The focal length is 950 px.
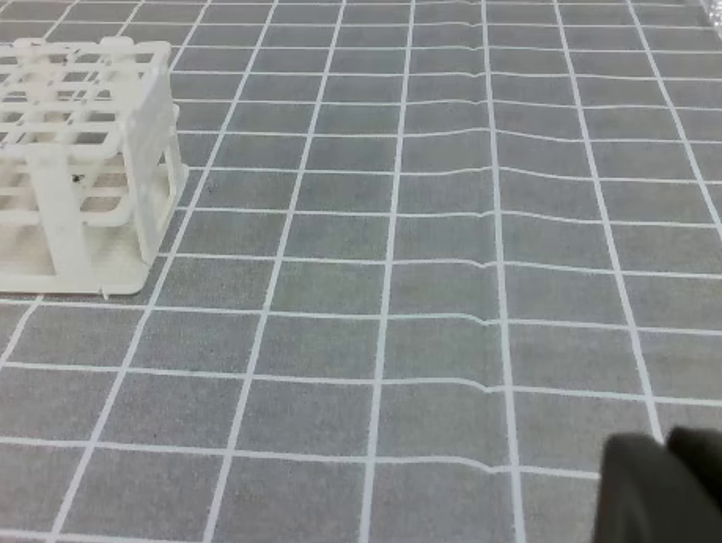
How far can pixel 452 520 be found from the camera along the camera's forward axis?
0.952ft

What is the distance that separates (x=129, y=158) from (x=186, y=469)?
13.0 centimetres

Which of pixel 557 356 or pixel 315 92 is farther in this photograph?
pixel 315 92

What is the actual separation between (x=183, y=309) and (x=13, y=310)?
0.068 metres

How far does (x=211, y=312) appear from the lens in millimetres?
375

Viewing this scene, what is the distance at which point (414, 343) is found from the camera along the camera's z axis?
0.359m

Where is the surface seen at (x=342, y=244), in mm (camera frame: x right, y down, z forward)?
(-8, -12, 414)

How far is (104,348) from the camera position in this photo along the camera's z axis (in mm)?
357

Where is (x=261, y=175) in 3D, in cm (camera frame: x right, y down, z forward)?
(-4.8, -4.7, 46.3)

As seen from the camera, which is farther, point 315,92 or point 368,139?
point 315,92

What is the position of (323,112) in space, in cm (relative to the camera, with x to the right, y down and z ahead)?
(-2.1, -8.6, 51.9)

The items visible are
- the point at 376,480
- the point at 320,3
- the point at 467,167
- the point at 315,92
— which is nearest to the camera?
the point at 376,480

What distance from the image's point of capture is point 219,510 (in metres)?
0.292

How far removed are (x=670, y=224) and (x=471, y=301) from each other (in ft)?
0.345

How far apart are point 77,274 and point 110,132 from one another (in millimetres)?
59

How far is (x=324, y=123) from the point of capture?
0.508 m

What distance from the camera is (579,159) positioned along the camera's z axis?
1.551 feet

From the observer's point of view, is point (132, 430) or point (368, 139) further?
point (368, 139)

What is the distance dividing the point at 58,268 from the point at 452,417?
0.549 ft

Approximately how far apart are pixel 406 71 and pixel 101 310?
26.1 centimetres

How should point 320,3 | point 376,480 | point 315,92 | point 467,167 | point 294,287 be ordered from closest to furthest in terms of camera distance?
point 376,480, point 294,287, point 467,167, point 315,92, point 320,3

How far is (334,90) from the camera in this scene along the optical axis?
54.0cm

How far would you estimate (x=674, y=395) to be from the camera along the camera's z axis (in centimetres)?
33.6
